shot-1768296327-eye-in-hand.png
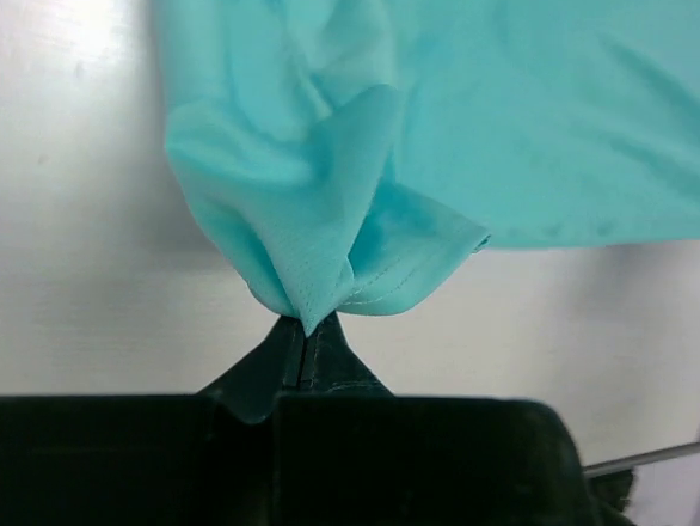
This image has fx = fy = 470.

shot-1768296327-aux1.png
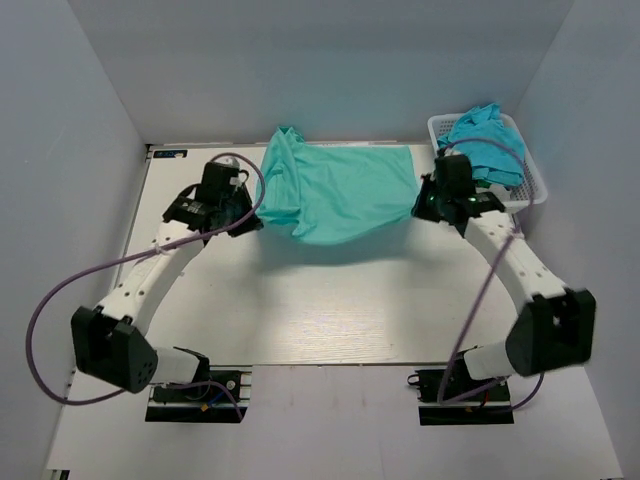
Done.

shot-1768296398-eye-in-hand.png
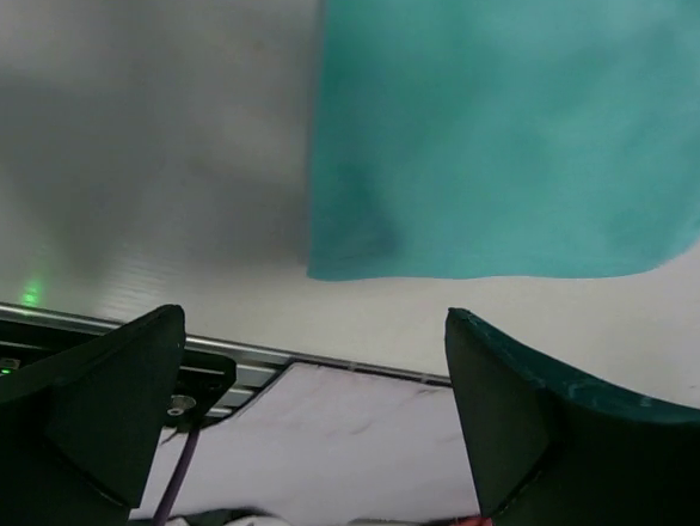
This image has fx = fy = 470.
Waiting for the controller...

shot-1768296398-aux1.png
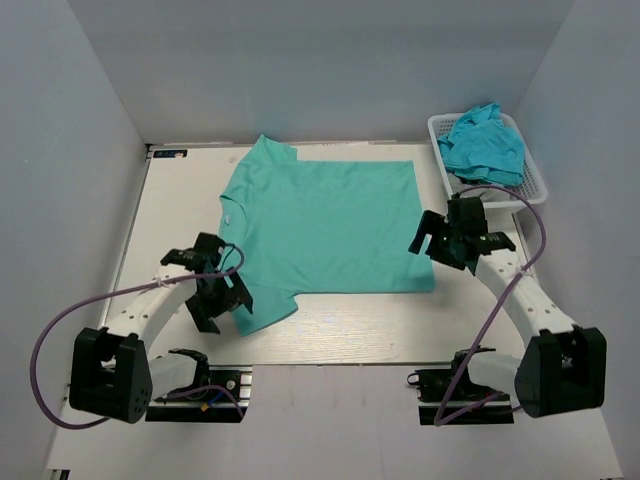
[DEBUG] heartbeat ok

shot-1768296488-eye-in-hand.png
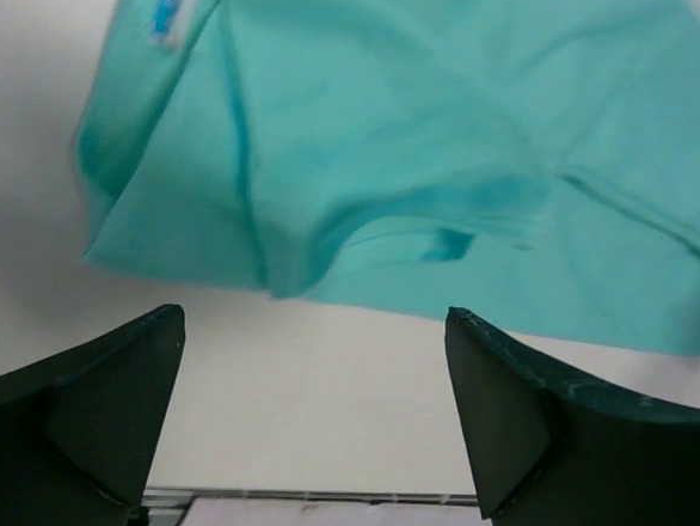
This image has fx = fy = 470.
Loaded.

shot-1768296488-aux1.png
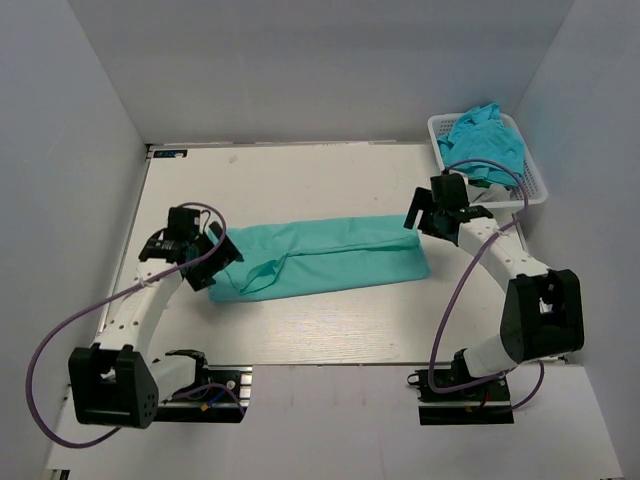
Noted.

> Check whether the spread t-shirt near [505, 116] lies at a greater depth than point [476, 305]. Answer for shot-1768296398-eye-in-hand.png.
no
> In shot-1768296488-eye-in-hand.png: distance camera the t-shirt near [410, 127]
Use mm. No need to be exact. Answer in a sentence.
The distance between the lens and the t-shirt near [410, 127] is 237 mm.
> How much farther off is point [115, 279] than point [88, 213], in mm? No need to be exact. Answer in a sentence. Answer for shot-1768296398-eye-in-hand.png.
Relative to the camera, point [115, 279] is deeper than point [88, 213] by 27 mm.
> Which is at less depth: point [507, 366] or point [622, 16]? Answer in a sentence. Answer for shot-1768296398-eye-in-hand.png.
Between point [507, 366] and point [622, 16], the lens is nearest to point [507, 366].
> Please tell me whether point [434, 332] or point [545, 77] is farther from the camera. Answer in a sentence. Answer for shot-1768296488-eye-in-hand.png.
Of point [434, 332] and point [545, 77], the more remote from the camera is point [434, 332].
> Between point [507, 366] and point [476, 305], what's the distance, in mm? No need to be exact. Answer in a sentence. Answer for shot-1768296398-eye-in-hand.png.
The distance separating point [507, 366] and point [476, 305] is roughly 137 mm.
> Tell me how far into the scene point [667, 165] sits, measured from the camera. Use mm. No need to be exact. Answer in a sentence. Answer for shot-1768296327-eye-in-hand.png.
Seen from the camera, point [667, 165] lies at a depth of 369 mm.
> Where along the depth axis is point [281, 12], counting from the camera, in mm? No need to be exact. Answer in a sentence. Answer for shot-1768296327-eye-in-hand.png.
The estimated depth of point [281, 12] from the camera is 280 mm.
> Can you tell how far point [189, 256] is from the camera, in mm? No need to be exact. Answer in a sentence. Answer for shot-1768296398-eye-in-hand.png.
The range from the camera to point [189, 256] is 171 mm.
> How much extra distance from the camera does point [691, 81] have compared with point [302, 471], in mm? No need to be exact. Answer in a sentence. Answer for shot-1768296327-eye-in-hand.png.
The depth gap between point [302, 471] and the farther point [691, 81] is 339 mm.
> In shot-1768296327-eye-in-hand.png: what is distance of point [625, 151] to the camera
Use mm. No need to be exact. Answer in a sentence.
Along the camera's viewing axis, point [625, 151] is 370 mm out.
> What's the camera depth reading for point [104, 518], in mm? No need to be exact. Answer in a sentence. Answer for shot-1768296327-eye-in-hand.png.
From the lens, point [104, 518] is about 29 mm away.
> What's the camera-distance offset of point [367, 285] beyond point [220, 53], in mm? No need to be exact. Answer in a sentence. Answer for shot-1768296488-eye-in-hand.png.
The depth gap between point [220, 53] and the farther point [367, 285] is 92 mm.
